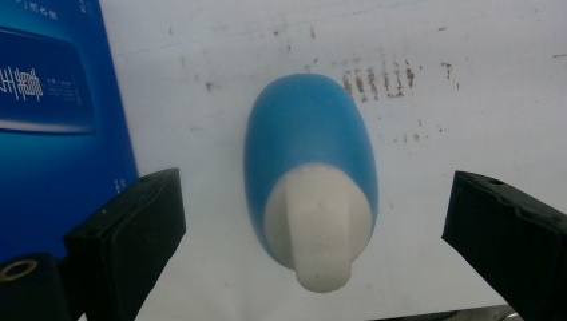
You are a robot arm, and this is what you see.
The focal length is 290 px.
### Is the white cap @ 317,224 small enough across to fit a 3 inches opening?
Yes.

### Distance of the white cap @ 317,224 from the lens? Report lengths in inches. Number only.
3.1

